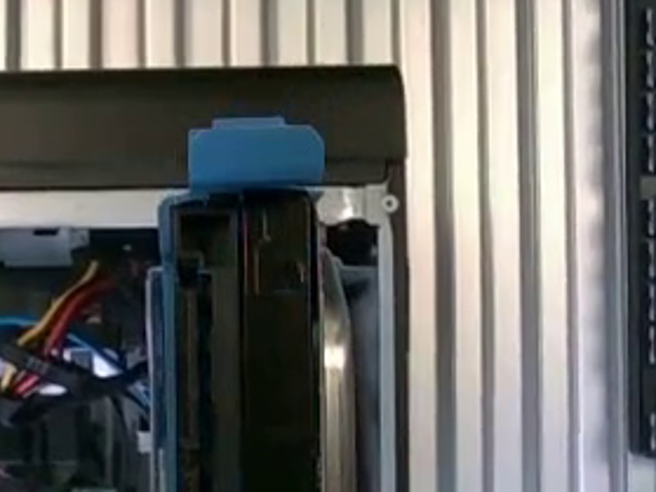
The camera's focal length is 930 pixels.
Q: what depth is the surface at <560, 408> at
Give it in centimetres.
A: The surface at <560, 408> sits about 45.7 centimetres away.
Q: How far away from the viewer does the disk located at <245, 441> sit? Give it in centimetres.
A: Approximately 11.6 centimetres.
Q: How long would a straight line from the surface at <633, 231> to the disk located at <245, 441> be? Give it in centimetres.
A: Best guess: 37.1 centimetres.
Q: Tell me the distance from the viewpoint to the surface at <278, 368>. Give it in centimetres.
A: 11.8 centimetres, roughly.
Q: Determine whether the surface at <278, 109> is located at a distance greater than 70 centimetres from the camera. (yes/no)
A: no
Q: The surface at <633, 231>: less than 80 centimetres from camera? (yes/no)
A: yes
